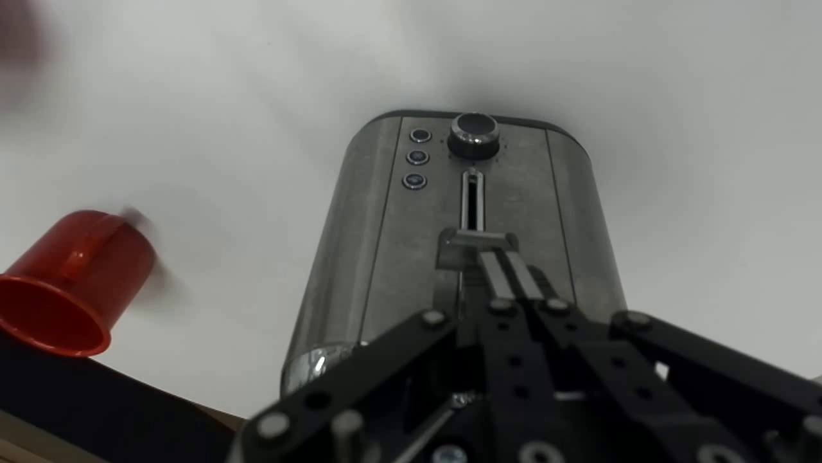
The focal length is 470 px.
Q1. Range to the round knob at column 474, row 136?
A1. About 23.4 cm.

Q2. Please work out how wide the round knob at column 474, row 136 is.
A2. About 2.5 cm.

